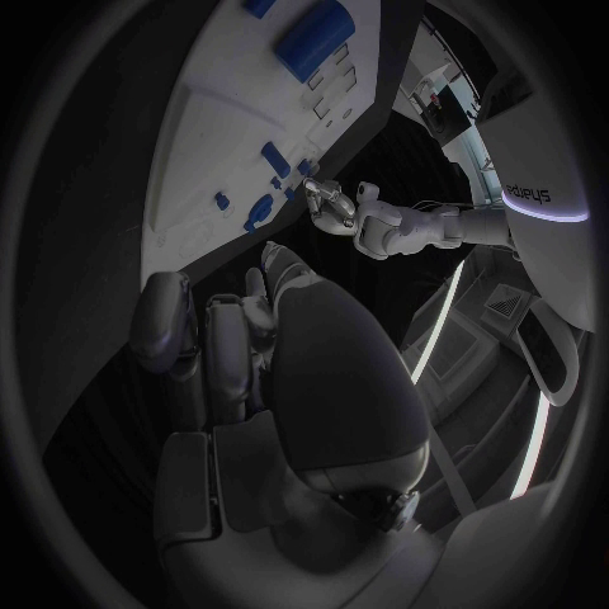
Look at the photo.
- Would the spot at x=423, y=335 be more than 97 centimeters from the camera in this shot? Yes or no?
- Yes
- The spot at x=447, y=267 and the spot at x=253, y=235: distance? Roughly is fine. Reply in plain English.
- Between the spot at x=447, y=267 and the spot at x=253, y=235, the distance is 149 centimeters.
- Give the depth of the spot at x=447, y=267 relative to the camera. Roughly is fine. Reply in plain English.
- Relative to the camera, the spot at x=447, y=267 sits at a depth of 109 centimeters.
